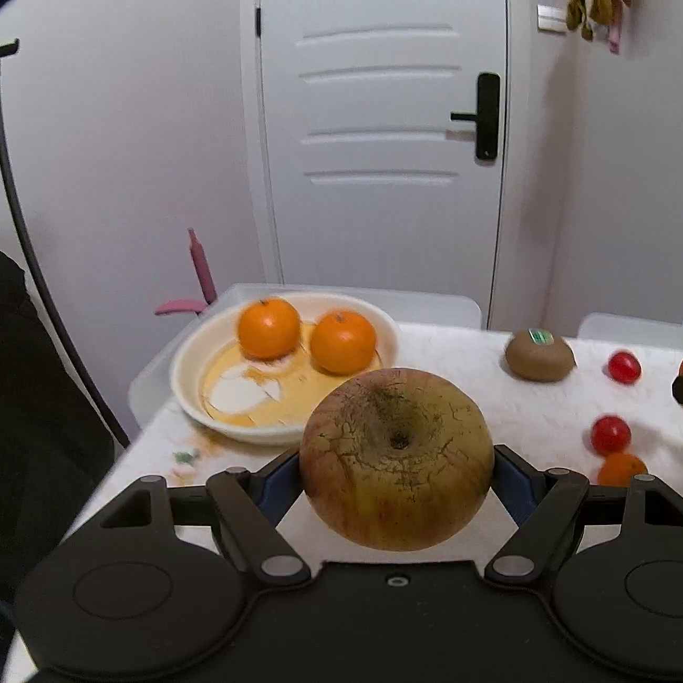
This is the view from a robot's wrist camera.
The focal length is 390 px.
Input: After mirroring the image left-to-right, is the kiwi located at <536, 354> on the left or right side?
Output: left
Input: After exchanging the positions of the large russeted apple located at <396, 456> and the kiwi located at <536, 354>, would the camera see the kiwi located at <536, 354> as the nearer of the two?
Output: yes
Input: If the image is given a quarter turn clockwise, would the kiwi located at <536, 354> end up below or above the large russeted apple located at <396, 456>?
Output: below
Input: If a photographer sorted just the kiwi located at <536, 354> and the large russeted apple located at <396, 456> into near and far layers, would the kiwi located at <536, 354> go in the background or the foreground?
Output: the background
